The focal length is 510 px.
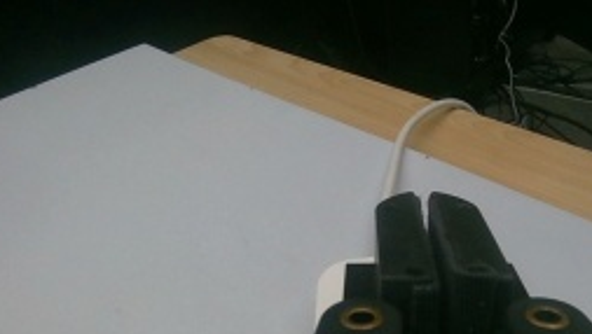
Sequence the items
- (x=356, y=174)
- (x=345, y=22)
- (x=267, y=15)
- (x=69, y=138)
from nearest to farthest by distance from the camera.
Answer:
1. (x=356, y=174)
2. (x=69, y=138)
3. (x=267, y=15)
4. (x=345, y=22)

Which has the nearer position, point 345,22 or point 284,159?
point 284,159

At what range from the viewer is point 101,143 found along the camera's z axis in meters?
0.441

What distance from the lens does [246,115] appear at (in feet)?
1.468

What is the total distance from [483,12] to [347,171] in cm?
161.5

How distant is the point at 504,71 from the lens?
6.105 feet

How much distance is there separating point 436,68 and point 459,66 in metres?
0.079

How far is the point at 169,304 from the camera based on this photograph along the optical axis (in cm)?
28.1

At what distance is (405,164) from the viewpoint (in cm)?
35.1

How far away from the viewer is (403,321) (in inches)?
2.87

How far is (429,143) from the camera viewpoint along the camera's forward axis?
0.406 metres

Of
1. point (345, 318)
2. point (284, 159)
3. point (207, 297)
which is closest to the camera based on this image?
point (345, 318)

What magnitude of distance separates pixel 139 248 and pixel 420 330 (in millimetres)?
277

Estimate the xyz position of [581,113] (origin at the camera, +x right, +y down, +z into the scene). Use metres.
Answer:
(0.980, -0.189, 1.642)

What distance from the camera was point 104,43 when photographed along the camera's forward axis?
1.236 meters

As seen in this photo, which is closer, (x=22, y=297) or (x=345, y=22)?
(x=22, y=297)

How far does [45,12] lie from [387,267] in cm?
120.6

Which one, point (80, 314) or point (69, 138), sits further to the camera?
point (69, 138)

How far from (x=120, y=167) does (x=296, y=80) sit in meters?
0.205

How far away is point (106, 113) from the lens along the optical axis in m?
0.486

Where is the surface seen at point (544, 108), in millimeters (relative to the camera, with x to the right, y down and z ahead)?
(872, -209, 1702)

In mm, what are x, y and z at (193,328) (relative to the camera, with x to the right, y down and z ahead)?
(-52, 83, 264)

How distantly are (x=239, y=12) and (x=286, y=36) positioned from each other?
17.5 centimetres
